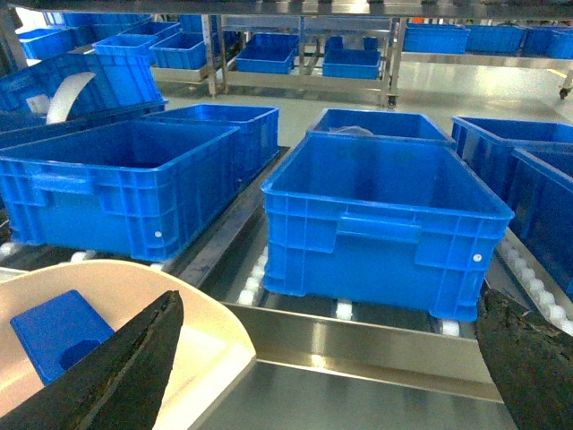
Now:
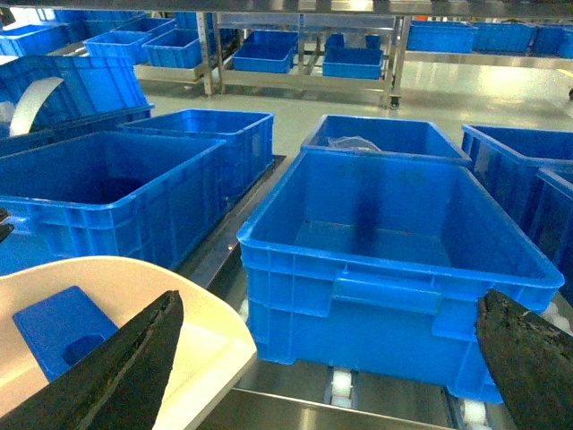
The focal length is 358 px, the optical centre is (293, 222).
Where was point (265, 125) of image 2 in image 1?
[271, 118]
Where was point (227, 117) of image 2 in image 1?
[237, 111]
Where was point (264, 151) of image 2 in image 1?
[271, 142]
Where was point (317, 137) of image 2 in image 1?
[319, 126]
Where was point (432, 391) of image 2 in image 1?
[417, 316]
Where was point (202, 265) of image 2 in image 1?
[223, 228]
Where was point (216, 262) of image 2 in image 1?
[234, 227]
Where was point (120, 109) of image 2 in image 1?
[139, 103]
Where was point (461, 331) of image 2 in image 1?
[438, 260]
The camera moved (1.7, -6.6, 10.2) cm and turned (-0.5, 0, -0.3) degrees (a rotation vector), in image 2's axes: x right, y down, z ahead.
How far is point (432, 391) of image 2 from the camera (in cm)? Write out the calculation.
Match in image 1: (417, 316)
Lens distortion: small
With the camera's turn undone = (417, 316) rotated by (0.5, 0, 0.3) degrees = (416, 313)
Disparity in y = 313 - 391 = -78 px
Pixels from centre = 313 - 222 = 91 px
Depth = (focal length * move down - pixels from centre * move ahead) / disparity = (358 * (-6.6) - 91 * 10.2) / (-78) = (-2362.8 - 928.2) / (-78) = -3291 / (-78) = 42.2 cm
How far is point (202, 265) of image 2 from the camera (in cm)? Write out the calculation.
Match in image 1: (223, 228)
Lens distortion: small
With the camera's turn undone = (223, 228) rotated by (0.5, 0, 0.3) degrees = (223, 225)
Disparity in y = 225 - 265 = -40 px
Pixels from centre = 225 - 222 = 3 px
Depth = (focal length * move down - pixels from centre * move ahead) / disparity = (358 * (-6.6) - 3 * 10.2) / (-40) = (-2362.8 - 30.6) / (-40) = -2393.4 / (-40) = 59.8 cm
